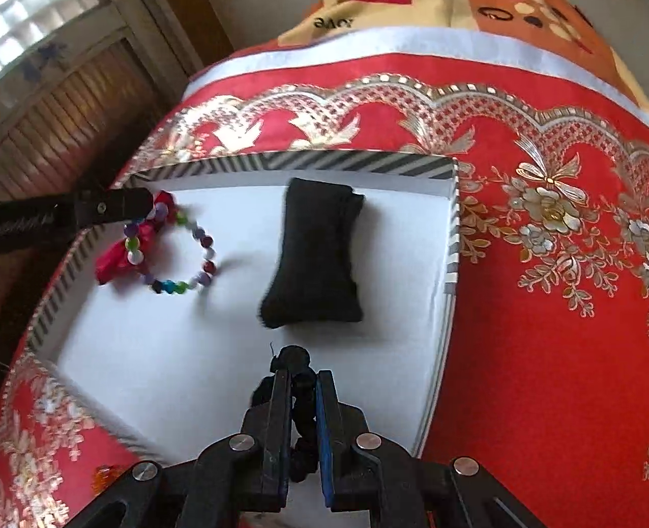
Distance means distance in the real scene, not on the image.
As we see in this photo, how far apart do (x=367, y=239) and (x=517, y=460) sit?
16.1cm

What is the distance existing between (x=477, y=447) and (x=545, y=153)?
24.5 centimetres

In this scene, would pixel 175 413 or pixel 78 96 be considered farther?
pixel 78 96

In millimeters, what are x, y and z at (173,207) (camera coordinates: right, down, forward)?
(-145, -58, 278)

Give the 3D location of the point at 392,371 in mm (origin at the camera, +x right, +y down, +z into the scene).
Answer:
(36, 55, 153)

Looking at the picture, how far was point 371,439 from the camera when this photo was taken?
70 mm

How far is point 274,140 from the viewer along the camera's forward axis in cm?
30.2

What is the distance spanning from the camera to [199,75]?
16.14 inches

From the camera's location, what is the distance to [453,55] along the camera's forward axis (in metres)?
0.255

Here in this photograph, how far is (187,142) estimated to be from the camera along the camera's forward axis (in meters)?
0.360

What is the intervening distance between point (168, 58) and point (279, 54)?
1.273 feet

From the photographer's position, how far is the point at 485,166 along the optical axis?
8.98 inches

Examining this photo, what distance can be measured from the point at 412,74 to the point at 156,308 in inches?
12.49

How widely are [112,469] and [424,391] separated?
8.10 inches

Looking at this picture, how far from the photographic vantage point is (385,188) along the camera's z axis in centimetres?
22.7

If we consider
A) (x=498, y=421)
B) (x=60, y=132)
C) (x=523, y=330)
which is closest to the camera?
(x=498, y=421)

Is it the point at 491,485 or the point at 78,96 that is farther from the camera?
the point at 78,96

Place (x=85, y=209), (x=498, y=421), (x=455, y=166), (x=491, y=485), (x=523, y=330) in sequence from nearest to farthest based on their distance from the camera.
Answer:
(x=491, y=485)
(x=85, y=209)
(x=498, y=421)
(x=523, y=330)
(x=455, y=166)

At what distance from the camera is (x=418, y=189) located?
0.217 metres

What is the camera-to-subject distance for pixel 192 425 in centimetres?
15.7

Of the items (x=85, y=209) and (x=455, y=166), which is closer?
(x=85, y=209)

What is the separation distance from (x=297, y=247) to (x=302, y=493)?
0.432ft

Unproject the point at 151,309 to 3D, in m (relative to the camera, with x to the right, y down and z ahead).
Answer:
(-0.135, 0.033, 0.218)
